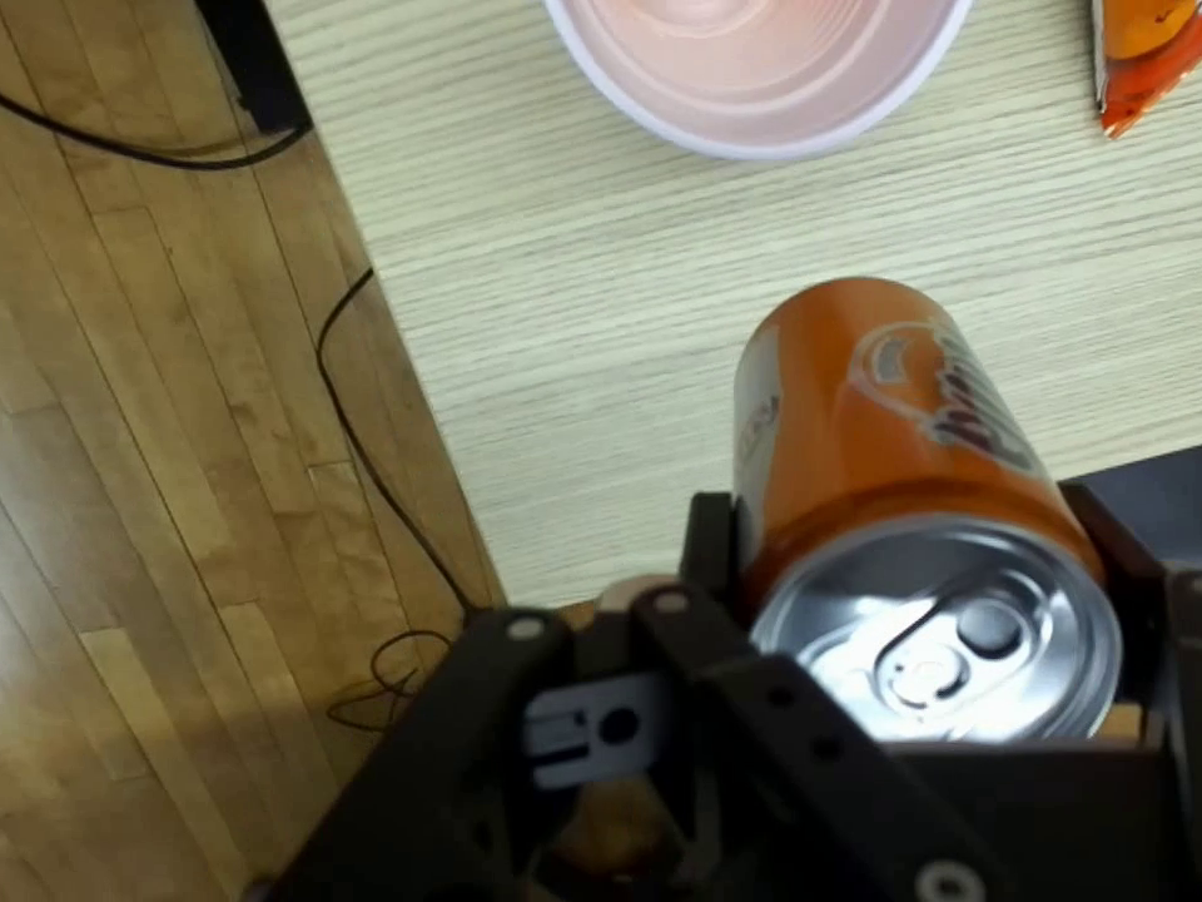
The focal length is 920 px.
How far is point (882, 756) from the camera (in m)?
0.087
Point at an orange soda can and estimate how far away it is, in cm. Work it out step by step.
Location: (922, 568)
Endpoints: (736, 522), (1064, 501)
Size in the image = sqrt((1064 - 736)^2 + (522 - 501)^2) = 329 px
Real size: about 4.9 cm
Depth = focal length * real size / size in the image = 920 * 4.9 / 329 = 13.7 cm
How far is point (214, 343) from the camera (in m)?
1.074
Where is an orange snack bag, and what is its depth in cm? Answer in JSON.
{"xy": [1161, 35], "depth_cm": 28.1}
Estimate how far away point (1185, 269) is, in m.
0.350
